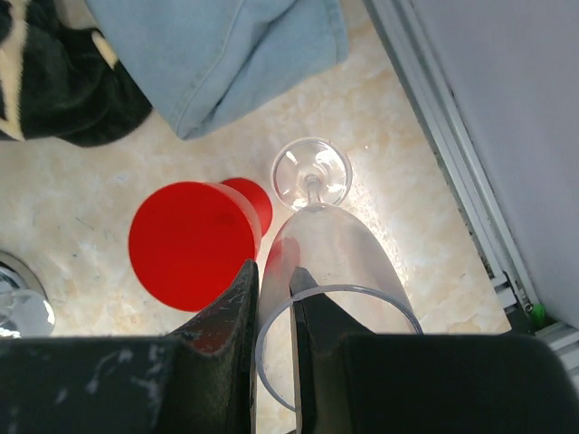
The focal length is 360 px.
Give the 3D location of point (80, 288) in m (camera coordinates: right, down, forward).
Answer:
(-0.238, 0.079, 0.400)

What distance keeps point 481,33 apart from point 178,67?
0.904ft

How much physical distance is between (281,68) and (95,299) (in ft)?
1.065

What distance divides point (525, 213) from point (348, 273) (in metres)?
0.361

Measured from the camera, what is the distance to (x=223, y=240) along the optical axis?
222 mm

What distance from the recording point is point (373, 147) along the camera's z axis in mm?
375

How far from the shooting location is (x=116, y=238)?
39.1cm

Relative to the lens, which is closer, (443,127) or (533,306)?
(443,127)

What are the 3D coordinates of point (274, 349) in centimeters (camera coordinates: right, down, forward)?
(-0.5, 4.6, 12.5)

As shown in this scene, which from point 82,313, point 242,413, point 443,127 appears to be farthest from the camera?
point 82,313

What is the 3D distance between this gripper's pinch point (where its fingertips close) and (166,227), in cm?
10.3

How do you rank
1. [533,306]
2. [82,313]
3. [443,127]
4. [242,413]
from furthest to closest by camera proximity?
1. [533,306]
2. [82,313]
3. [443,127]
4. [242,413]

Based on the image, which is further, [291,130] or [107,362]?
[291,130]

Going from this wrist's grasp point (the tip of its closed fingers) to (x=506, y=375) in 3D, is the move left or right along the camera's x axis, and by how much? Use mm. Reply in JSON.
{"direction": "right", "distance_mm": 24}

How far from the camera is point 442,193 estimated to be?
38.2 centimetres

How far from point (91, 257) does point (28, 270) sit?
0.073 m

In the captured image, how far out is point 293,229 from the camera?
15.9cm

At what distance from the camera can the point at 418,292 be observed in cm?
39.9

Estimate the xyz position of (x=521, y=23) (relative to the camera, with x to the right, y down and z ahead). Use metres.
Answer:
(0.177, -0.149, 0.267)

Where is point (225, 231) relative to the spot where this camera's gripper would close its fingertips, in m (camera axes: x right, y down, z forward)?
(-0.036, -0.013, 0.072)

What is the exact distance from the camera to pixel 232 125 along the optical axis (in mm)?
372

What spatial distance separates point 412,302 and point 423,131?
189 mm

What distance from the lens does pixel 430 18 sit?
369 millimetres

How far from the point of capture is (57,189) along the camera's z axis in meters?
0.383

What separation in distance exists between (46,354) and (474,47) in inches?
15.63

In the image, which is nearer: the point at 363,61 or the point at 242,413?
the point at 242,413

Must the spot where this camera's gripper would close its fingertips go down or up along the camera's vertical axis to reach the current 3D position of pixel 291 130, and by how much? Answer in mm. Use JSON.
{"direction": "up", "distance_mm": 114}
